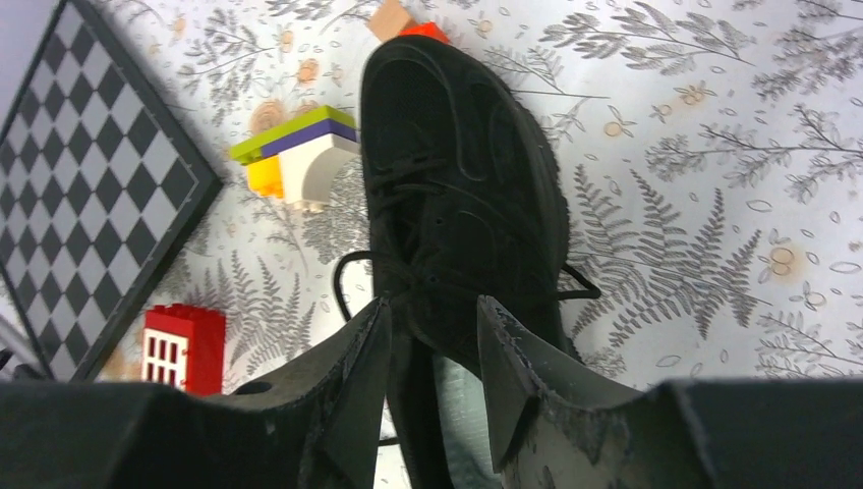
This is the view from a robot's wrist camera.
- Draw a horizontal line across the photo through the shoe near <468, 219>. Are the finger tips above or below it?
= below
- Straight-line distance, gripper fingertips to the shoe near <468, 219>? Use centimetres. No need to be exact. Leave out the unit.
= 7
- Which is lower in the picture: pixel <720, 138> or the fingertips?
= the fingertips
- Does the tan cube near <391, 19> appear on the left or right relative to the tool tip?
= left
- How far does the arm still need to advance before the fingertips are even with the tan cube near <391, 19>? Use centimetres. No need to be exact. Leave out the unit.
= 22
